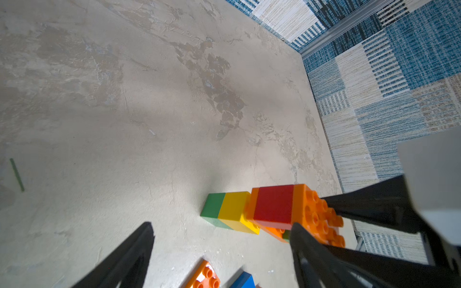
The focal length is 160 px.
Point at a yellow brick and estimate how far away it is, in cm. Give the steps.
Location: (236, 201)
Endpoints: (237, 230), (244, 191)
Size in pixels = √((244 − 237)² + (230 − 191)²) = 40 px
Real size ≈ 4.3 cm
Distance = focal length × real size / size in pixels = 160 × 4.3 / 40 = 17.2 cm
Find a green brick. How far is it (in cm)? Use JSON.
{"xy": [210, 211], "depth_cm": 20.6}
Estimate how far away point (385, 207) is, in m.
0.124
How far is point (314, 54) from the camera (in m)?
0.682
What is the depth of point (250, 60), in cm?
40.5
